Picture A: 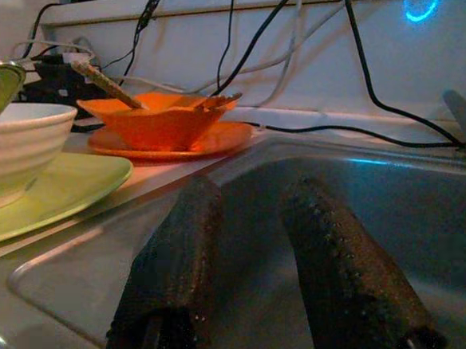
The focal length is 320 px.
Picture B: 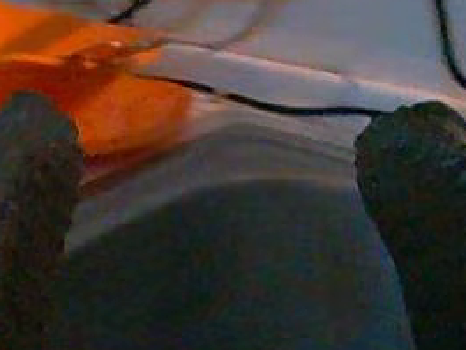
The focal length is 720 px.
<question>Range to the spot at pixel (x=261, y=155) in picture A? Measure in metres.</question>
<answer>roughly 0.399 metres</answer>
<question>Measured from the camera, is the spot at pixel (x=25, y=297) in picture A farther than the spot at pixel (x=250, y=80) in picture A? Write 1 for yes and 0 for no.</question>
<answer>0</answer>
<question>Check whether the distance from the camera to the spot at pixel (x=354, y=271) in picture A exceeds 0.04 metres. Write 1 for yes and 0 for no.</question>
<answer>1</answer>
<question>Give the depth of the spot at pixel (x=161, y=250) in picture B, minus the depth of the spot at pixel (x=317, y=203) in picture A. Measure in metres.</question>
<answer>0.280 metres</answer>
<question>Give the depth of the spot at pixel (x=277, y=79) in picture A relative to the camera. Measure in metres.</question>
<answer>roughly 0.502 metres</answer>
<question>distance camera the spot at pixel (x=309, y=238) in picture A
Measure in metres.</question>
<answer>roughly 0.081 metres</answer>
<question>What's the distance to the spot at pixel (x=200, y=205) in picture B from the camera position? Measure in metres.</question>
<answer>roughly 0.386 metres</answer>
